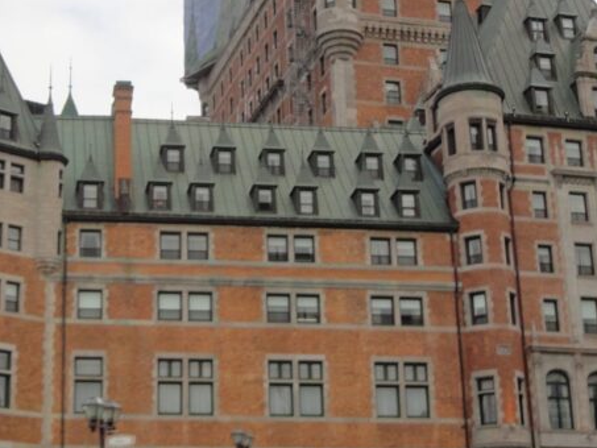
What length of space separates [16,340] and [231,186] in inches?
556

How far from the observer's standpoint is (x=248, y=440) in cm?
4477

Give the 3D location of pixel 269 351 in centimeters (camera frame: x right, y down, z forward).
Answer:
(-138, 592, 6159)

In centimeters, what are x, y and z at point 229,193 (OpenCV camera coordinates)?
(-344, -155, 6563)

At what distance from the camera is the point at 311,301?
62.9m

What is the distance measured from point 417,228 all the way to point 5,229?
65.9 feet

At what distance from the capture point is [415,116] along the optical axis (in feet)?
261

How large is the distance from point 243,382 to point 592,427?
16722 mm

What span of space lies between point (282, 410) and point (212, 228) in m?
9.31

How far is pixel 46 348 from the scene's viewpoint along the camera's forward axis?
193 ft

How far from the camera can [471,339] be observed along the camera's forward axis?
6312 centimetres

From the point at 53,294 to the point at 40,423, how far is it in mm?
5950

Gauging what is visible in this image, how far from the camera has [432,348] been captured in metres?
63.2

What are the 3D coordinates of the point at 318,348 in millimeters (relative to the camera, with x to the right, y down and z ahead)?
(897, 5832, 62184)

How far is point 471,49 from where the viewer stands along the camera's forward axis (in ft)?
221

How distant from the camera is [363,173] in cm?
6753

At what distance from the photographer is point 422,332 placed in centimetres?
6335

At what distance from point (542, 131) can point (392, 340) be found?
45.4ft
